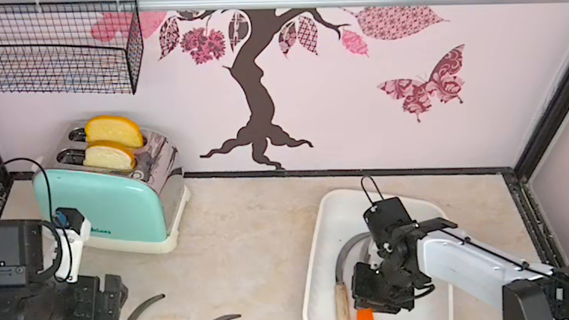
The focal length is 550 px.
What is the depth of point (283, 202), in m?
1.19
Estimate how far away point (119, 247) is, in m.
1.10
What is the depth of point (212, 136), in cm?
122.6
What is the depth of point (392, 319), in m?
0.99
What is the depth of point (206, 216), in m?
1.17
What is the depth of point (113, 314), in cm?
69.9
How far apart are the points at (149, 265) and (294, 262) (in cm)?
28.9
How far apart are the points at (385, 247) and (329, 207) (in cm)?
31.3
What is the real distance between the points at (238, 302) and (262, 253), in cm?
12.6
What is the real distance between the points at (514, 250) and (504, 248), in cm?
2.0
